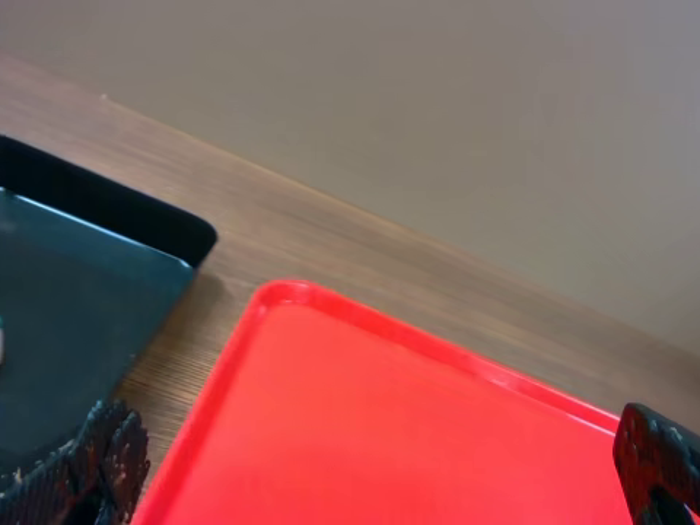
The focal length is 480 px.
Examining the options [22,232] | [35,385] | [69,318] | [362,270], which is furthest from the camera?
[362,270]

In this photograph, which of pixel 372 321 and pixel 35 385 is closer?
pixel 35 385

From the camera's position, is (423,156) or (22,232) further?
(423,156)

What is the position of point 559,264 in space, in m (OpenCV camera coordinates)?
(0.298, 0.003, 0.654)

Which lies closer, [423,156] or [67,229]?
[67,229]

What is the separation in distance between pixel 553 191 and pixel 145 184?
48.0cm

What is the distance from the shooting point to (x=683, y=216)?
2.003ft

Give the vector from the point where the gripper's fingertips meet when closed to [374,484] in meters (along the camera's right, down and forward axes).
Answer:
(0.010, 0.101, 0.191)

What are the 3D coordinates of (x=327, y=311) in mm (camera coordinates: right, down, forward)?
(-18, 41, 404)

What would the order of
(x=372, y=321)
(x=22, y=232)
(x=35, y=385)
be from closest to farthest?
1. (x=35, y=385)
2. (x=22, y=232)
3. (x=372, y=321)

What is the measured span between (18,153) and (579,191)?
592 millimetres

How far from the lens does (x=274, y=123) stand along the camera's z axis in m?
0.573

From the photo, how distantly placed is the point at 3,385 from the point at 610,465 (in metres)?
0.443

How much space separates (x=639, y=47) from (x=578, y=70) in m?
0.070

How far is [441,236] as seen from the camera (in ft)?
2.098

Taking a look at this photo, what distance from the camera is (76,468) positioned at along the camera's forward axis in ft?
0.256

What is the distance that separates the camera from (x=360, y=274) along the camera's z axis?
484 mm

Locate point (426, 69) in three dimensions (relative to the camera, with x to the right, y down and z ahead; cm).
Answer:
(8.8, -22.0, 53.5)

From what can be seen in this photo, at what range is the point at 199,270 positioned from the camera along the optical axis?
1.231ft

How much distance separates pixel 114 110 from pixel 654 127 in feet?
2.094

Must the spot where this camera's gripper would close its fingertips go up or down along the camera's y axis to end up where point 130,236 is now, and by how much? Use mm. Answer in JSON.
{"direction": "up", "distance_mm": 54}

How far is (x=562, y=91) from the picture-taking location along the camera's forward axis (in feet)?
1.770

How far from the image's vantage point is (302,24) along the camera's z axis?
1.703 feet

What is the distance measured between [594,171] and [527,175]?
8.7 centimetres

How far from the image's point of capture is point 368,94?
1.810ft

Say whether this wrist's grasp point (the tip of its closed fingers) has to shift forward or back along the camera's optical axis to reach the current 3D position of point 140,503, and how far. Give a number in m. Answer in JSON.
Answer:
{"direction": "forward", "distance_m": 0.122}

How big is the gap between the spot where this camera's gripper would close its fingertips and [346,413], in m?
0.239
